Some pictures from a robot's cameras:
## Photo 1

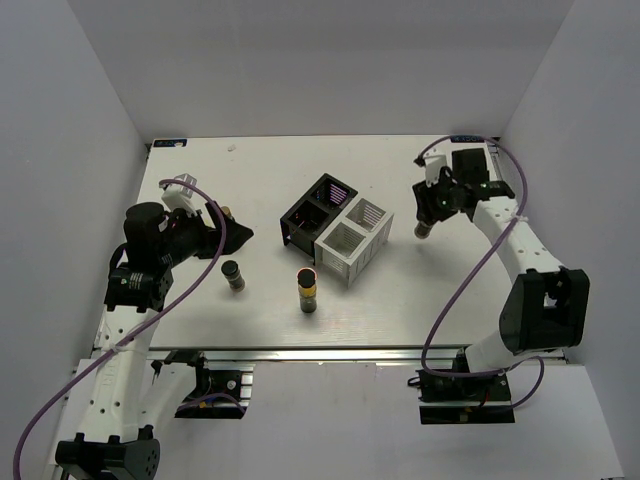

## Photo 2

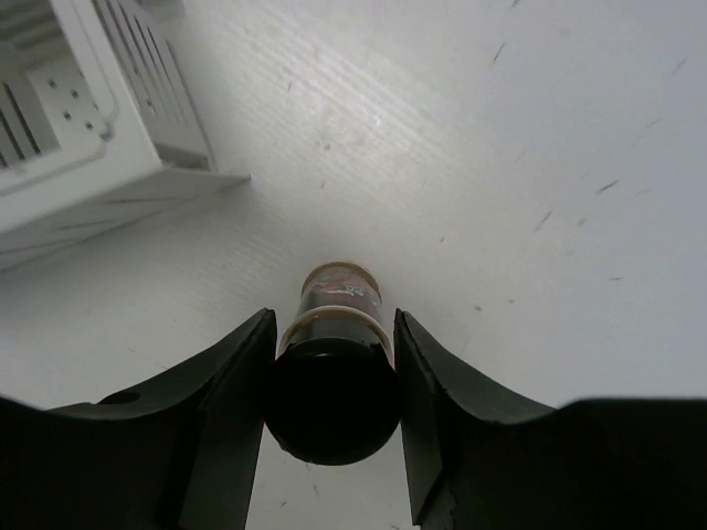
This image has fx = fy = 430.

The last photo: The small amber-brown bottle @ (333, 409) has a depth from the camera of 5 inches.
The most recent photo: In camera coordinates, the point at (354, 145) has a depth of 10 inches.
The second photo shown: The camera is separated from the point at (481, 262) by 11 inches.
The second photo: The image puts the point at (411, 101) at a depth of 10 inches.
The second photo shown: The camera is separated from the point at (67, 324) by 11 inches.
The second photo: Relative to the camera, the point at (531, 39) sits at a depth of 10 inches.
